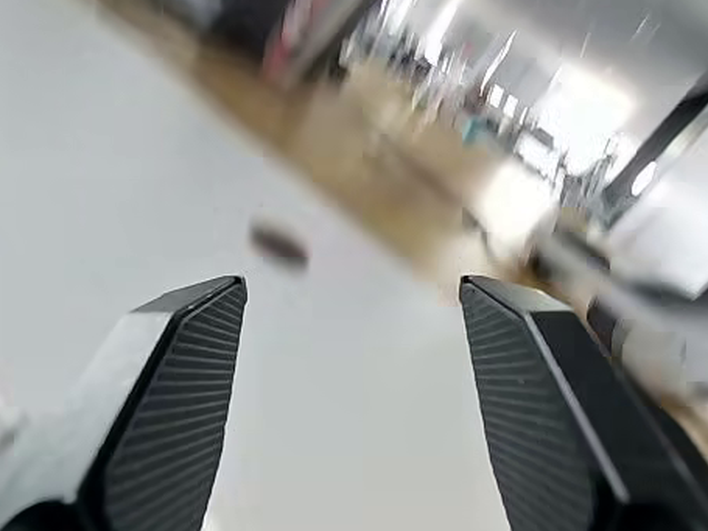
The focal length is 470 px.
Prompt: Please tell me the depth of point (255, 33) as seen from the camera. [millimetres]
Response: ~715 mm

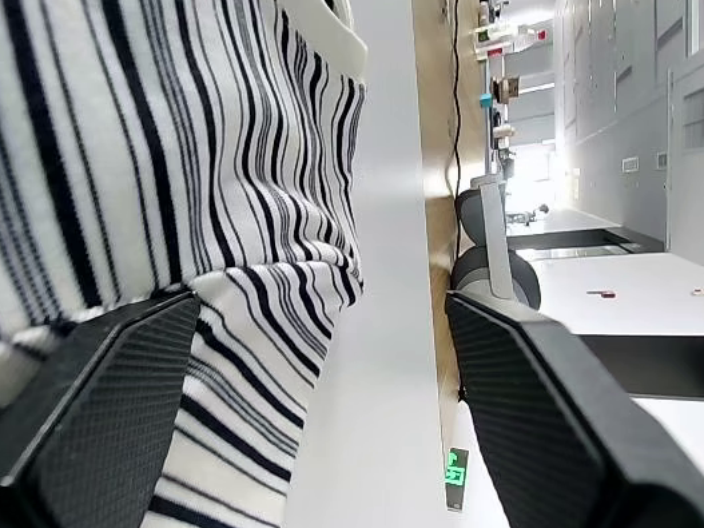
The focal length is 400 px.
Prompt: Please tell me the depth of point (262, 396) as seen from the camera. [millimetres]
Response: ~124 mm

